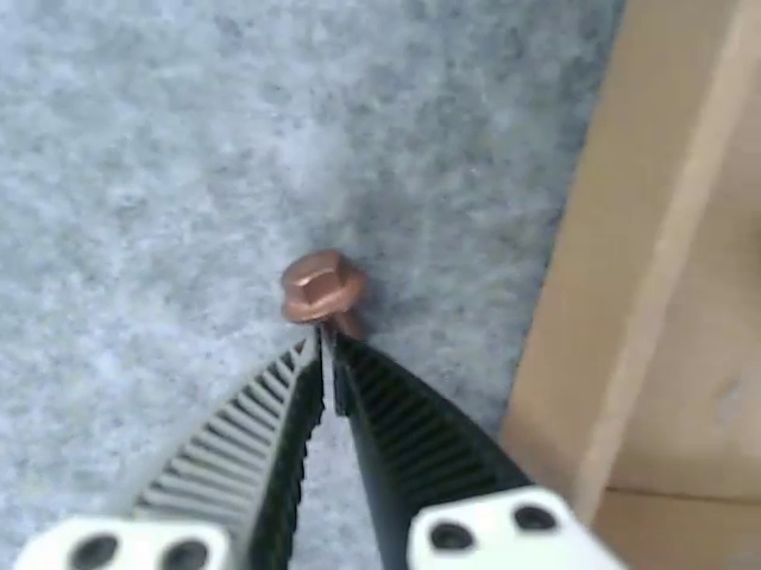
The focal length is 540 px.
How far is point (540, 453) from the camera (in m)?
0.118
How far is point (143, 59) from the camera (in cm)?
10.9
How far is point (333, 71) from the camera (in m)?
0.113
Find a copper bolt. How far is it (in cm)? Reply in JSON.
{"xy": [324, 287], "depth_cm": 11.0}
